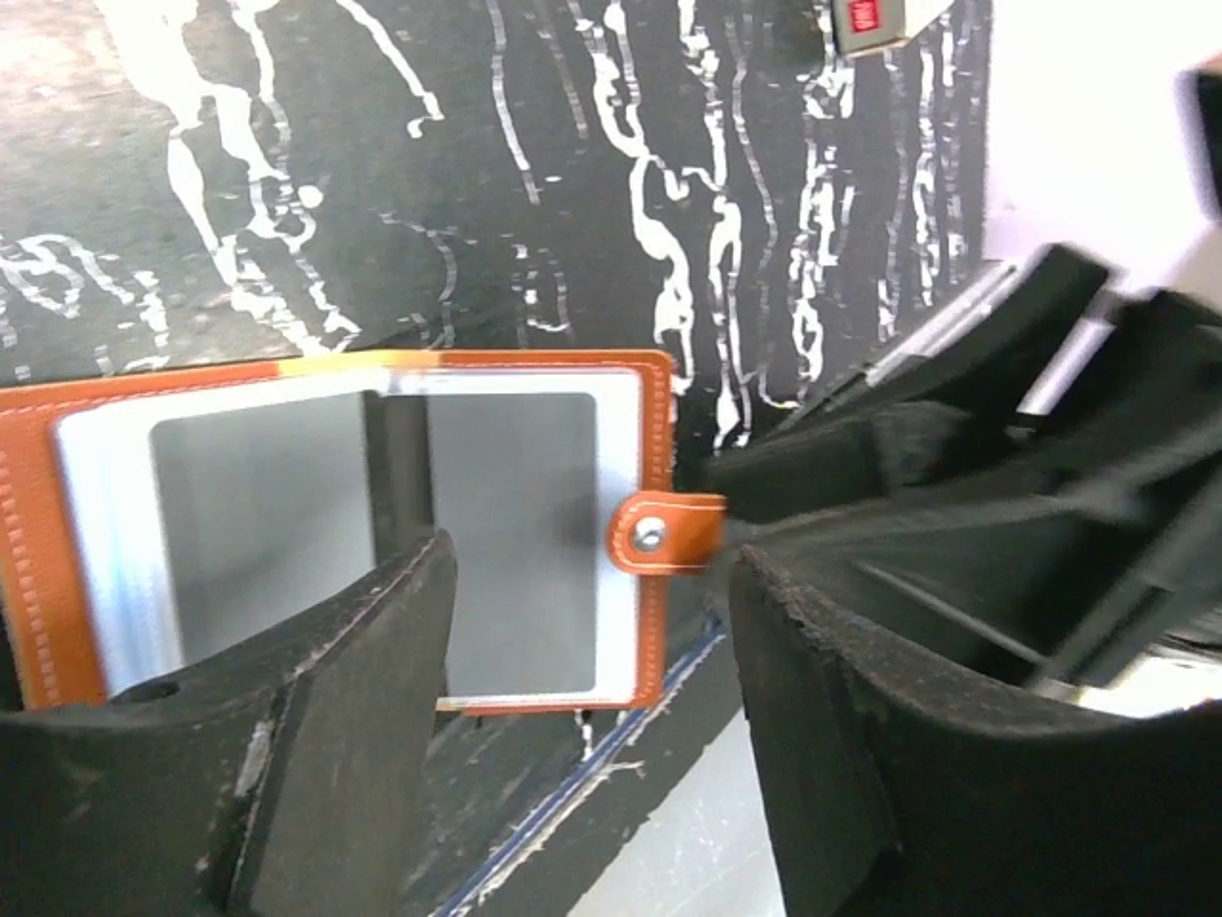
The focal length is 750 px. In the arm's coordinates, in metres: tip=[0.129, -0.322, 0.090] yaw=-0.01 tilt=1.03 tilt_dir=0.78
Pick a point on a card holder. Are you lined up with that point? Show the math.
Card holder: at (146, 486)
Where the gripper would land, going straight down: (401, 502)
Error right in the image: about -0.057 m
Error up in the image: about 0.014 m
Image right, in the arm's axes = (cos(yaw), sin(yaw)) = (cos(-0.01), sin(-0.01)) = (1.000, -0.010)
Image up, in the arm's axes = (-sin(yaw), cos(yaw)) = (0.010, 1.000)
Move = error right * image right + error up * image up = -0.057 * (1.000, -0.010) + 0.014 * (0.010, 1.000) = (-0.057, 0.015) m
New position = tip + move = (0.129, -0.322) + (-0.057, 0.015) = (0.072, -0.307) m
Length of the move = sqrt((-0.057)^2 + 0.015^2) = 0.059 m
Lined up (within 0.02 m)? 0.059 >= 0.02, so no
